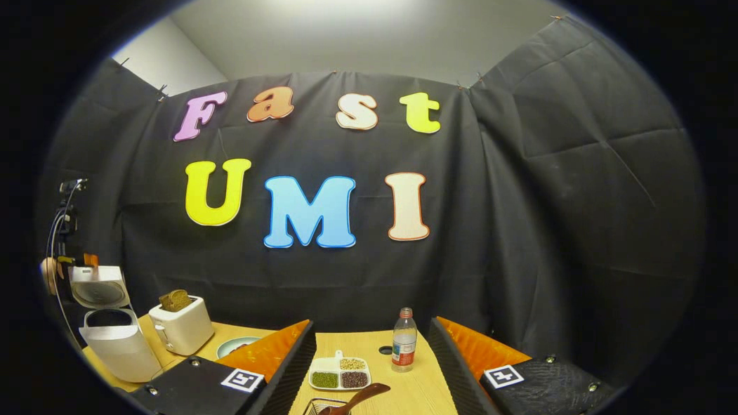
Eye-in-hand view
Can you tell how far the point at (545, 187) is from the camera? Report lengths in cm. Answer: approx. 58.9 cm
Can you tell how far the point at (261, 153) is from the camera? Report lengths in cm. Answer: approx. 85.4 cm
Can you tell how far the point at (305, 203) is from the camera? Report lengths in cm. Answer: approx. 84.3 cm
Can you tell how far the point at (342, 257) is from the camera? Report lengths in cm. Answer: approx. 82.3 cm
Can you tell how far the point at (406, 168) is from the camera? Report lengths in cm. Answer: approx. 91.7 cm
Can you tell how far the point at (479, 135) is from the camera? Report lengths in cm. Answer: approx. 93.6 cm
